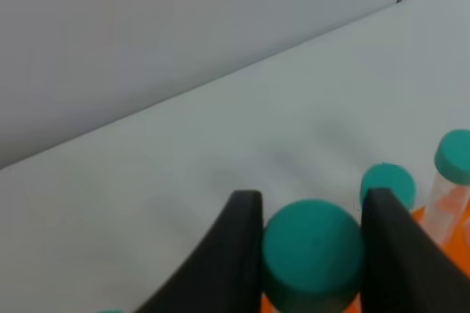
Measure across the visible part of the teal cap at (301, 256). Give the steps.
Real span ~ 1.9 cm
Endpoints: (262, 256), (363, 256)
Apparent span = 363 - 262 = 101 px
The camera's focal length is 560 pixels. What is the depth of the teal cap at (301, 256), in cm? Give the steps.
Distance from the camera = focal length * real span / apparent span = 560 * 1.9 / 101 = 10.5 cm
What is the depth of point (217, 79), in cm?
47.4
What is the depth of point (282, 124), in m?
0.434
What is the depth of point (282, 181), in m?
0.396
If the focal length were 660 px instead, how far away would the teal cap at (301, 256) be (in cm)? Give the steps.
Distance from the camera = focal length * real span / apparent span = 660 * 1.9 / 101 = 12.4 cm
